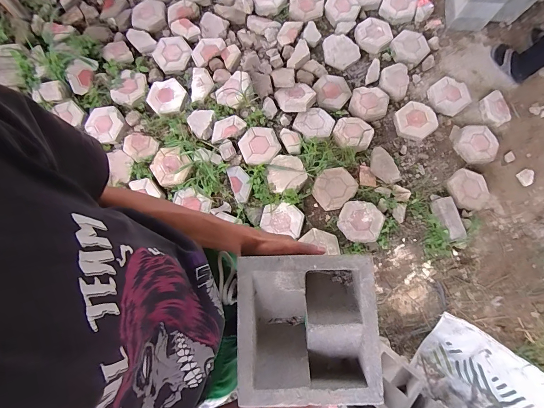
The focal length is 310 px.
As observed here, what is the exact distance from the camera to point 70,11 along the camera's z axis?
5.424ft

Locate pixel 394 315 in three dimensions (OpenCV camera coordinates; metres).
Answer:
(0.553, 0.504, 1.394)

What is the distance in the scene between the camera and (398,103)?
1.66 metres

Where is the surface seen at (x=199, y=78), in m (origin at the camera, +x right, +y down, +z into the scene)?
(-0.389, -0.674, 1.629)

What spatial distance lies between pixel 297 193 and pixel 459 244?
78.5 centimetres

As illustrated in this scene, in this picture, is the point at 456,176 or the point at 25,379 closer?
the point at 25,379

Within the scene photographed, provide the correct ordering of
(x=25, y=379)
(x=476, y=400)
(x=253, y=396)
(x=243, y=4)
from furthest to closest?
(x=243, y=4)
(x=476, y=400)
(x=253, y=396)
(x=25, y=379)

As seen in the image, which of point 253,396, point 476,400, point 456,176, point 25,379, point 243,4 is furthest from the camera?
point 243,4

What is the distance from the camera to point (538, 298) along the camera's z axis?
1.39 metres

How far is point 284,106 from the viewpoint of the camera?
1.60 meters

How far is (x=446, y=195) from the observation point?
59.03 inches

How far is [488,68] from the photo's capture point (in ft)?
5.64

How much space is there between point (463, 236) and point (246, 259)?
4.412 feet

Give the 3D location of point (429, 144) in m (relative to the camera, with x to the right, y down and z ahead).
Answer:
(0.819, -0.310, 1.604)

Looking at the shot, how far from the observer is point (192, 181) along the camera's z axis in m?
1.50

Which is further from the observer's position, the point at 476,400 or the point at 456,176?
the point at 456,176

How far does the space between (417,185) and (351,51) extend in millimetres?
842

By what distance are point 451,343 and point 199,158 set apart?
1426 millimetres

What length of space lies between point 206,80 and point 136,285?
5.111ft

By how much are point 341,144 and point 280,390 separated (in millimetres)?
1287

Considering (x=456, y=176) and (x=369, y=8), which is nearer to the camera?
(x=456, y=176)

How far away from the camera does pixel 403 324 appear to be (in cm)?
138.2

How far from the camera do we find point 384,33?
1.74 meters
